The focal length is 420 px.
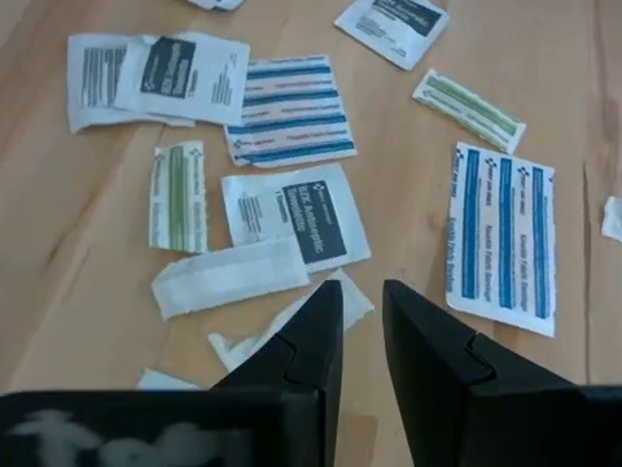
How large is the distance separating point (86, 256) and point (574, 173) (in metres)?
0.23

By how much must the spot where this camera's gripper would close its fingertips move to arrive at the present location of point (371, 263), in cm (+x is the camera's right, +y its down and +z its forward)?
(1.0, -0.5, 7.5)

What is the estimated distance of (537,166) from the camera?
0.697 ft

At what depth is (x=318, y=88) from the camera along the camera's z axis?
0.702 feet

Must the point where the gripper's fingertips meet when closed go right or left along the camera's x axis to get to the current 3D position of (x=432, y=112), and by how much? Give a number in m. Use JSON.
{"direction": "right", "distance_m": 0.048}

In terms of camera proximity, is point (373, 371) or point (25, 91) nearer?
point (373, 371)

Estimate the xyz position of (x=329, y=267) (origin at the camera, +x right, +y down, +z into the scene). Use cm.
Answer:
(0.8, 1.4, 18.0)

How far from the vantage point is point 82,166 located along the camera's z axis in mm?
184

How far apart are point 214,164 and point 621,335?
0.20 meters

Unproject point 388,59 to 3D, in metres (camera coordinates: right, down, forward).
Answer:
(0.042, -0.095, 0.227)

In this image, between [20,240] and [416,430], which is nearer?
[416,430]

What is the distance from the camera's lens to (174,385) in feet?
0.52

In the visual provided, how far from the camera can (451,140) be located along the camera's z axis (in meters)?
0.21

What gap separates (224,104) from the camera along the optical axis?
0.665 feet

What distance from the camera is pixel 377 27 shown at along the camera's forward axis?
233 millimetres

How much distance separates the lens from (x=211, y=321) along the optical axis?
16.7 cm

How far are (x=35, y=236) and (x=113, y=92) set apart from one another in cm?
7.2

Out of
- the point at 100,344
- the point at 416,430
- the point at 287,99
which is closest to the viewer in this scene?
the point at 416,430

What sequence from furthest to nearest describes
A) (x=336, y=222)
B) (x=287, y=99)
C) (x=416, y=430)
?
(x=287, y=99) > (x=336, y=222) > (x=416, y=430)

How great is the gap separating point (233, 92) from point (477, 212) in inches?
5.15

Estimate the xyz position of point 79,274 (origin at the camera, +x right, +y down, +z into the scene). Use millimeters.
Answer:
(-90, 16, 168)

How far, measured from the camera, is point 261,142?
0.651 ft

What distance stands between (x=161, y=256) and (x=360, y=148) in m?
0.10

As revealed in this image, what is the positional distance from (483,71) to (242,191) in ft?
0.50

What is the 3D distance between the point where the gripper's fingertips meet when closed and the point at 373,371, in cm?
7.0

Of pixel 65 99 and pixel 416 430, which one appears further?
pixel 65 99

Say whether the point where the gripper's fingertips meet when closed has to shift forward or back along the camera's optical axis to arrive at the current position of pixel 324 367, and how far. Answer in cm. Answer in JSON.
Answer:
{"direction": "back", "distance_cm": 4.5}
